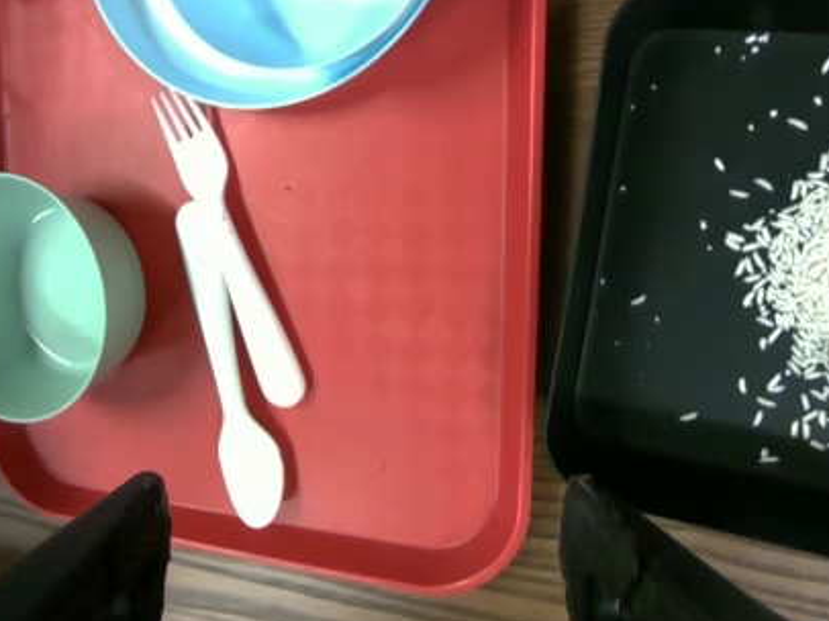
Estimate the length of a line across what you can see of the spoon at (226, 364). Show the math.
Real span: about 15.9 cm
Edges: (186, 203), (267, 524)
Apparent span = sqrt((267 - 186)^2 + (524 - 203)^2) = 331 px
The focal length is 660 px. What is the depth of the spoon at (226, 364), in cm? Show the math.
Depth = focal length * real span / apparent span = 660 * 15.9 / 331 = 31.7 cm
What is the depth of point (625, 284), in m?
0.264
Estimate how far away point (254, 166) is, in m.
0.312
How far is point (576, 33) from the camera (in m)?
0.260
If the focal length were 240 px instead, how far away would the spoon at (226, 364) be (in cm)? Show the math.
Depth = focal length * real span / apparent span = 240 * 15.9 / 331 = 11.5 cm
